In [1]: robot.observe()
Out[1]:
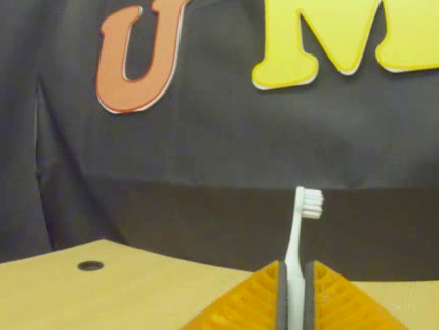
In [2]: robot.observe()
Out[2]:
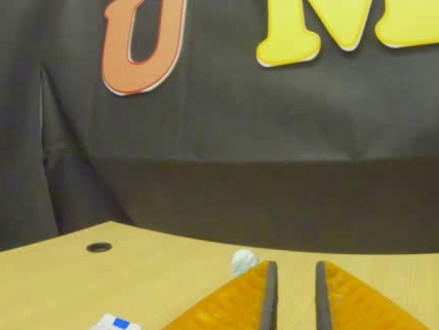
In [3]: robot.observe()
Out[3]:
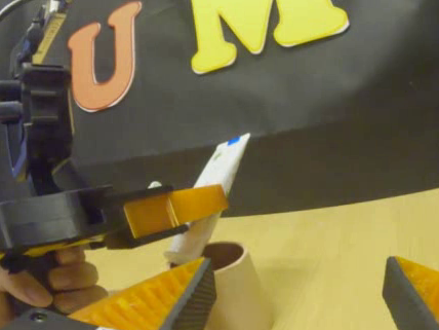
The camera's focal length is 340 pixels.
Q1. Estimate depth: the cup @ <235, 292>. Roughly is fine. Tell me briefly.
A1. About 24 centimeters.

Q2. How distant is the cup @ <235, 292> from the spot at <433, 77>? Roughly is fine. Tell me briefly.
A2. Looks like 45 centimeters.

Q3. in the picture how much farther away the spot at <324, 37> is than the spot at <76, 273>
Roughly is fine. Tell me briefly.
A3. I'd say 29 centimeters.

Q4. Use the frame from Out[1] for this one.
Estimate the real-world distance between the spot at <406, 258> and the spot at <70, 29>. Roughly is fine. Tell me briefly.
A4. About 104 centimeters.

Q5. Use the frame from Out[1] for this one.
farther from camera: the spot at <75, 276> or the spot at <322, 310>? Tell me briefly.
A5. My answer is the spot at <75, 276>.

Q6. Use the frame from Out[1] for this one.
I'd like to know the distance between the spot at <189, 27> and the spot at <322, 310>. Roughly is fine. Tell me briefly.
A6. It's about 60 centimeters.

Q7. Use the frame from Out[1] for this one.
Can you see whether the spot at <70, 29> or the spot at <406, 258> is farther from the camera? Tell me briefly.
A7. The spot at <70, 29> is deeper.

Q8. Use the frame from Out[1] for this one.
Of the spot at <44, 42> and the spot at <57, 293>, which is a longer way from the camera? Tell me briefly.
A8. The spot at <44, 42> is farther.

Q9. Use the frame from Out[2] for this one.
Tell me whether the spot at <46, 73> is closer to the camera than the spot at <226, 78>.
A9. No.

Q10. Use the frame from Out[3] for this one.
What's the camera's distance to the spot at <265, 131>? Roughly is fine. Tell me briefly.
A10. About 58 centimeters.

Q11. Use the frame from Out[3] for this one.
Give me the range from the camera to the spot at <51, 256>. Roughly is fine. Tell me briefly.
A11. Its depth is about 20 centimeters.

